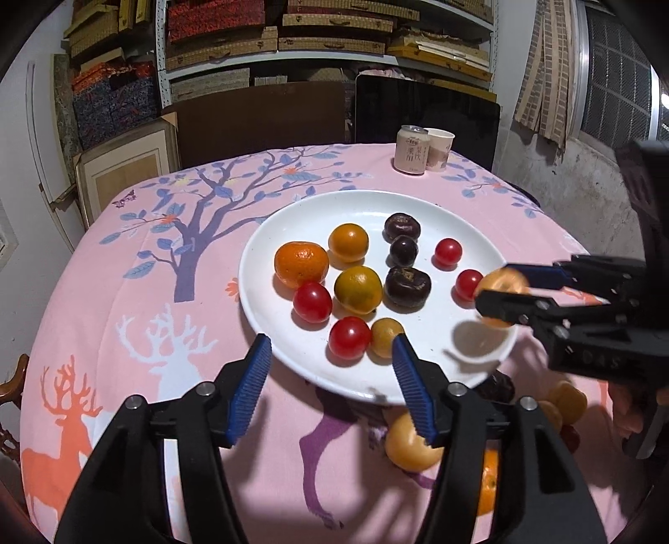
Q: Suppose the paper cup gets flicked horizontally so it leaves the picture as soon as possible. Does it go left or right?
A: Right
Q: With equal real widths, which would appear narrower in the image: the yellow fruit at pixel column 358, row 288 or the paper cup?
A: The paper cup
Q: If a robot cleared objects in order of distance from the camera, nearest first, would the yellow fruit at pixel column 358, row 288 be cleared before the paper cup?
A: Yes
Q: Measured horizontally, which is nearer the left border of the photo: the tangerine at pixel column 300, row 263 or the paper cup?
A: The tangerine
